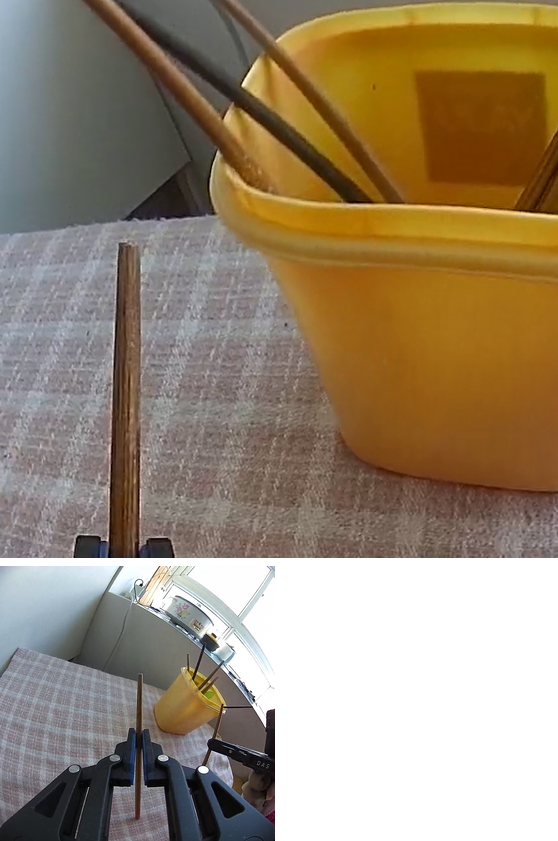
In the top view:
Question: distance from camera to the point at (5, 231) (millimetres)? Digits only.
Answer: 528

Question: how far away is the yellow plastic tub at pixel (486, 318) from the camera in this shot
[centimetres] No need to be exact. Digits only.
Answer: 14

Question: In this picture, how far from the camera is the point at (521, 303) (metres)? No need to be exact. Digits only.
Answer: 0.13

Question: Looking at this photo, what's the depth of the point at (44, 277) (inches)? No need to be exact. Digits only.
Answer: 14

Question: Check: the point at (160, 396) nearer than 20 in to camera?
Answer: yes

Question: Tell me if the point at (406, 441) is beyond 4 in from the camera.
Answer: yes

